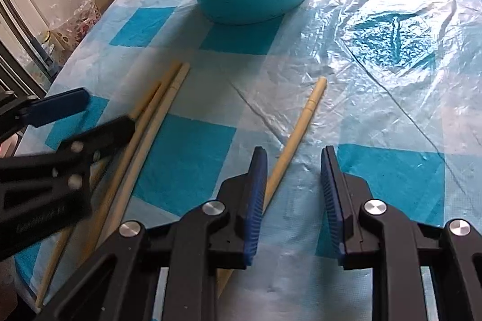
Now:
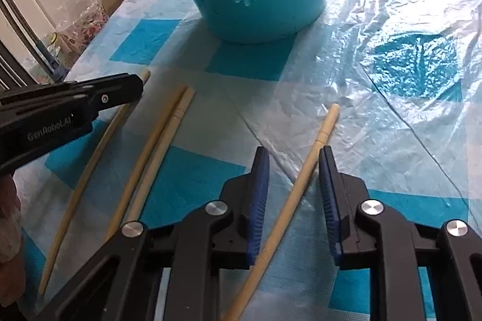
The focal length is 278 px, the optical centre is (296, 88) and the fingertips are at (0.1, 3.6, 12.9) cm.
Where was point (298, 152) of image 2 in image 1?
[284, 113]
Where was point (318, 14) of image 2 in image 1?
out of view
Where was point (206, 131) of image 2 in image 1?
[201, 99]
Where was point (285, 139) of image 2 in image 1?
[272, 102]
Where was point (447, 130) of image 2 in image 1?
[421, 94]
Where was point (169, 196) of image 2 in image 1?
[165, 159]
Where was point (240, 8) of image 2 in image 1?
out of view
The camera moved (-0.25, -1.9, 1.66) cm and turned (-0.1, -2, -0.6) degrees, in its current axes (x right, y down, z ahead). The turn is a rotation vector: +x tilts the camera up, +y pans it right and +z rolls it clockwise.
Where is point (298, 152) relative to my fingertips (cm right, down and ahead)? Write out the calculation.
Same point in image 1: (284, 113)
Lens distortion: small
Corrected for the turn = (284, 113) rotated by (0.1, 2, 0.6) degrees = (293, 112)
Disparity in y = 112 − 152 = -40 px
Pixels from centre = 112 − 88 = 24 px
Depth = (focal length × move down − pixels from centre × move ahead) / disparity = (278 × (-1.9) − 24 × 1.66) / (-40) = (-528.2 − 39.84) / (-40) = -568.04 / (-40) = 14.2 cm
Right of the camera = (x − centre x) × depth / focal length = (298 − 296) × 14.2 / 278 = 0.1 cm
Down from the camera = (y − centre y) × depth / focal length = (152 − 88) × 14.2 / 278 = 3.3 cm
From the fingertips = (right, down, depth) − fingertips = (0.1, 3.3, 14.2) − (0.1, 3.6, 12.9) = (0.0, -0.3, 1.3) cm
Is that point where the fingertips would close? maybe
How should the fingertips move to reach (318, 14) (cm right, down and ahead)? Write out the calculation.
Same point in image 1: out of view, so can't triangulate
Depth by eye ≈ 20.4 cm
Right of the camera ≈ 1.7 cm
Down from the camera ≈ -5.6 cm
From the fingertips = (right, down, depth) − fingertips = (1.7, -5.6, 20.4) − (0.1, 3.6, 12.9) = (1.6, -9.2, 7.5) cm
Is that point where the fingertips would close? no
